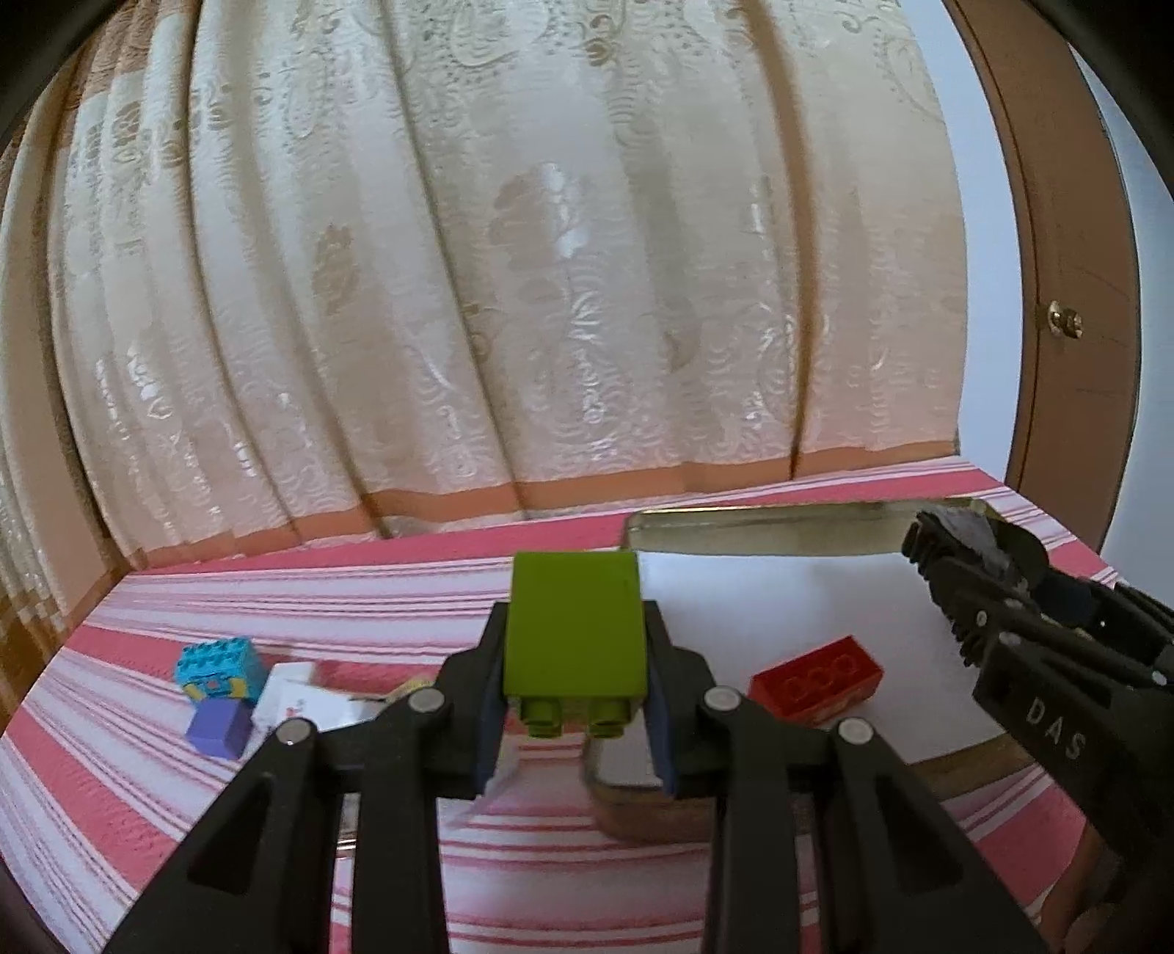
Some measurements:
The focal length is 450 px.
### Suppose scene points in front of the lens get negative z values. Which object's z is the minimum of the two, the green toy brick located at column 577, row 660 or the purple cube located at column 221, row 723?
the purple cube

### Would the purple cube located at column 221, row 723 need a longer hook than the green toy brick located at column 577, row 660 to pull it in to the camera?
yes

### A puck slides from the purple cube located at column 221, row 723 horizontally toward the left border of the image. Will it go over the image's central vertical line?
no

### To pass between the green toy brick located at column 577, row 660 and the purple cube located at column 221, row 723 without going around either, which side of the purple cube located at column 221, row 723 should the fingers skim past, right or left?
right

